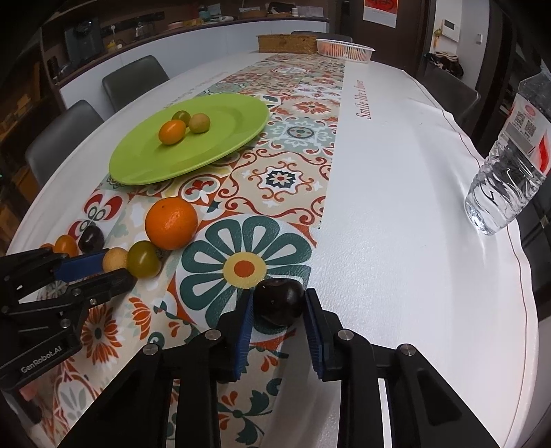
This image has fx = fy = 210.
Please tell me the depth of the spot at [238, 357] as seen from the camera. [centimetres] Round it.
About 7 cm.
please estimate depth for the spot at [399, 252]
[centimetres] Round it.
14 cm, roughly.
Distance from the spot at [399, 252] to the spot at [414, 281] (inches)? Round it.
Just about 1 in.
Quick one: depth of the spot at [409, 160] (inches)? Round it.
The depth is 8 in.
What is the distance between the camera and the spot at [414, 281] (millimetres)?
The depth is 132 mm.
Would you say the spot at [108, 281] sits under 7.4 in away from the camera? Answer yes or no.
Yes.
